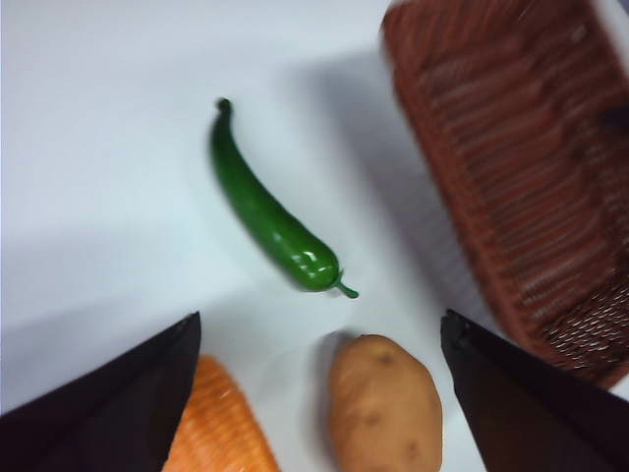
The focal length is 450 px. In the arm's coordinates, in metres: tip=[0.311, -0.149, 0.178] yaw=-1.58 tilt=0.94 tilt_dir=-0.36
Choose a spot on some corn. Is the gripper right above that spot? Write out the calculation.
Corn: at (219, 438)
Going straight down, the gripper lands at: (229, 386)
Error right in the picture: about -0.003 m
Error up in the picture: about -0.023 m
Picture right, in the arm's axes = (cos(yaw), sin(yaw)) = (cos(-1.58), sin(-1.58)) = (-0.009, -1.000)
Picture up, in the arm's axes = (-sin(yaw), cos(yaw)) = (1.000, -0.009)
Move = error right * picture right + error up * picture up = -0.003 * (-0.009, -1.000) + (-0.023) * (1.000, -0.009) = (-0.023, 0.003) m
New position = tip + move = (0.311, -0.149) + (-0.023, 0.003) = (0.288, -0.146) m
Length of the move = sqrt((-0.023)^2 + 0.003^2) = 0.023 m
Lined up (within 0.02 m)? 0.023 >= 0.02, so no
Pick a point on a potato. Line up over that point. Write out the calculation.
Potato: at (385, 405)
Going straight down, the gripper lands at: (229, 386)
Error right in the picture: about 0.083 m
Error up in the picture: about -0.004 m
Picture right, in the arm's axes = (cos(yaw), sin(yaw)) = (cos(-1.58), sin(-1.58)) = (-0.009, -1.000)
Picture up, in the arm's axes = (-sin(yaw), cos(yaw)) = (1.000, -0.009)
Move = error right * picture right + error up * picture up = 0.083 * (-0.009, -1.000) + (-0.004) * (1.000, -0.009) = (-0.005, -0.083) m
New position = tip + move = (0.311, -0.149) + (-0.005, -0.083) = (0.306, -0.232) m
Length of the move = sqrt((-0.005)^2 + (-0.083)^2) = 0.083 m
Lined up already (within 0.02 m)? 0.083 >= 0.02, so no
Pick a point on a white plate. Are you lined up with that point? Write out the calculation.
White plate: at (123, 238)
Going straight down, the gripper lands at: (229, 386)
Error right in the picture: about -0.063 m
Error up in the picture: about 0.092 m
Picture right, in the arm's axes = (cos(yaw), sin(yaw)) = (cos(-1.58), sin(-1.58)) = (-0.009, -1.000)
Picture up, in the arm's axes = (-sin(yaw), cos(yaw)) = (1.000, -0.009)
Move = error right * picture right + error up * picture up = -0.063 * (-0.009, -1.000) + 0.092 * (1.000, -0.009) = (0.093, 0.062) m
New position = tip + move = (0.311, -0.149) + (0.093, 0.062) = (0.404, -0.087) m
Length of the move = sqrt(0.093^2 + 0.062^2) = 0.112 m
Lined up (within 0.02 m)? 0.112 >= 0.02, so no
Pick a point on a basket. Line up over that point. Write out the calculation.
Basket: at (507, 83)
Going straight down, the gripper lands at: (229, 386)
Error right in the picture: about 0.204 m
Error up in the picture: about 0.257 m
Picture right, in the arm's axes = (cos(yaw), sin(yaw)) = (cos(-1.58), sin(-1.58)) = (-0.009, -1.000)
Picture up, in the arm's axes = (-sin(yaw), cos(yaw)) = (1.000, -0.009)
Move = error right * picture right + error up * picture up = 0.204 * (-0.009, -1.000) + 0.257 * (1.000, -0.009) = (0.255, -0.206) m
New position = tip + move = (0.311, -0.149) + (0.255, -0.206) = (0.566, -0.355) m
Length of the move = sqrt(0.255^2 + (-0.206)^2) = 0.328 m
Lined up already (within 0.02 m)? 0.328 >= 0.02, so no
